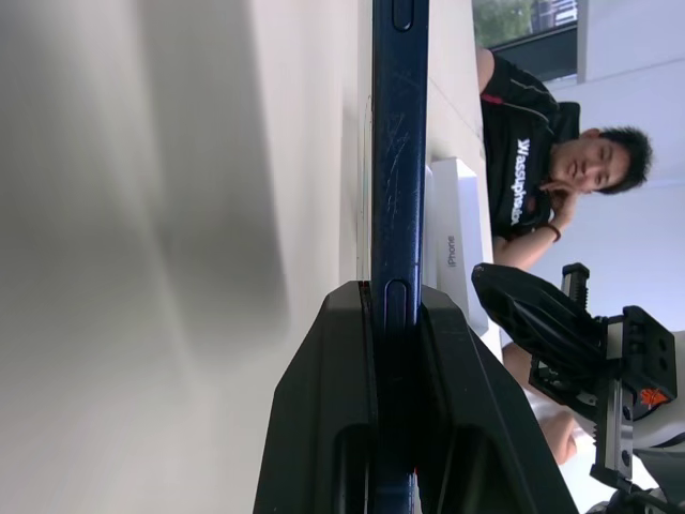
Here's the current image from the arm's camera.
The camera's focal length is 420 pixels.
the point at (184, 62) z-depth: 139 mm.
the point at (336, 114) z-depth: 232 mm.
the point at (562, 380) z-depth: 214 mm.
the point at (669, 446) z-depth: 228 mm.
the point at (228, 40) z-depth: 158 mm.
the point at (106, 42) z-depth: 114 mm.
